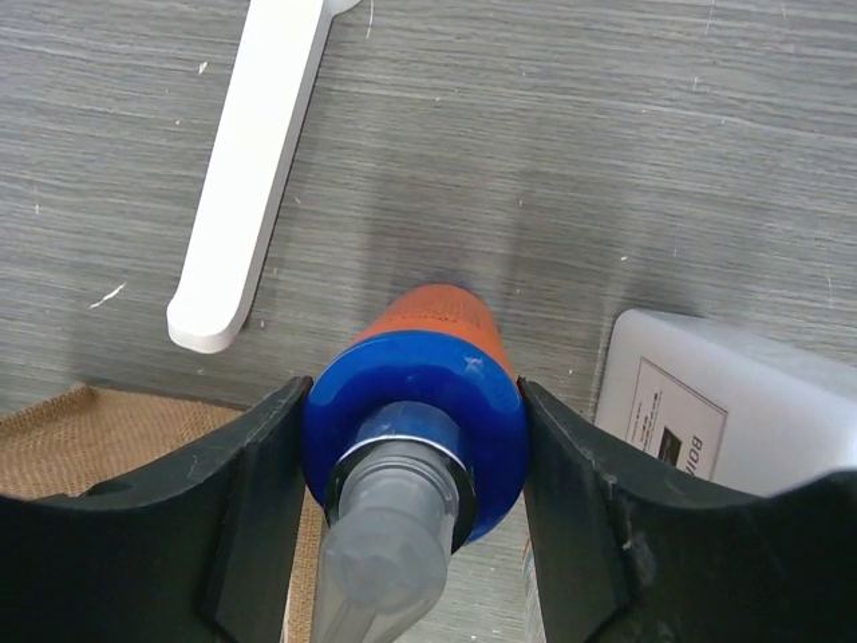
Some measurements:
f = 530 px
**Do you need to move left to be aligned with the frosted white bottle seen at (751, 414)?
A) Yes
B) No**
B

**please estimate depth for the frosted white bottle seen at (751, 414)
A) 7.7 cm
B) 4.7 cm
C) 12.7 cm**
C

